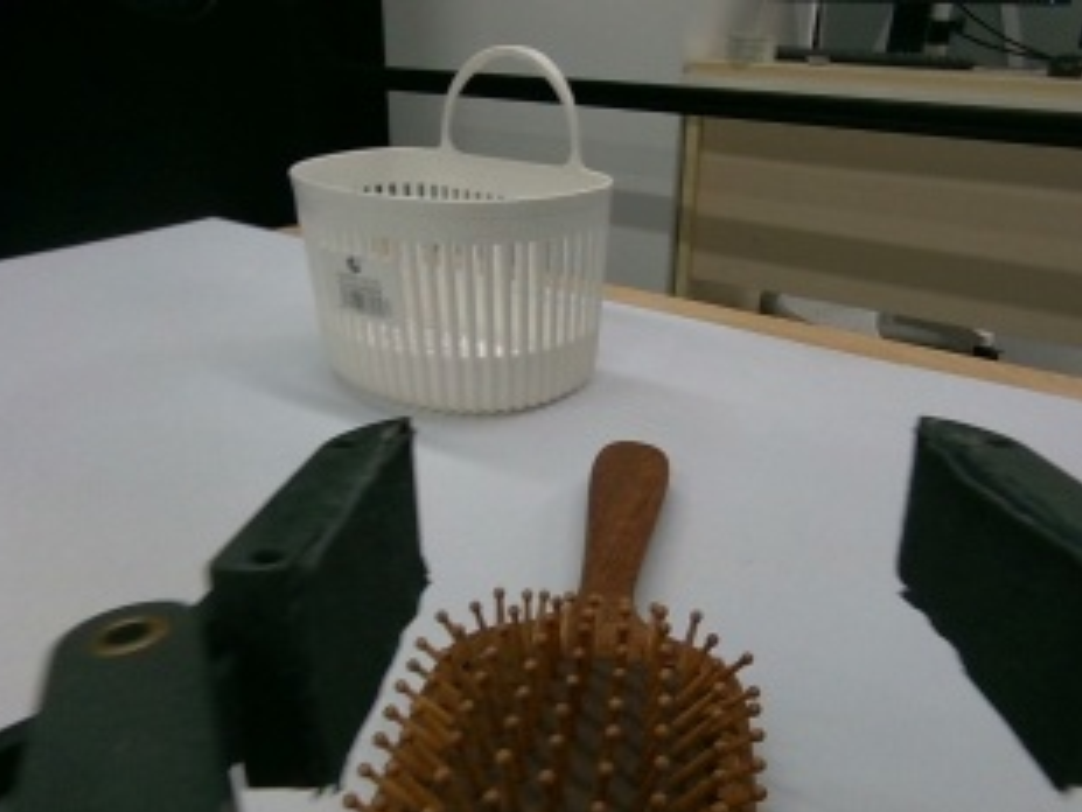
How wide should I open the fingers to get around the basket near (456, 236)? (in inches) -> 5.5
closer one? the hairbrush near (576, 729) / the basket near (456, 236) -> hairbrush
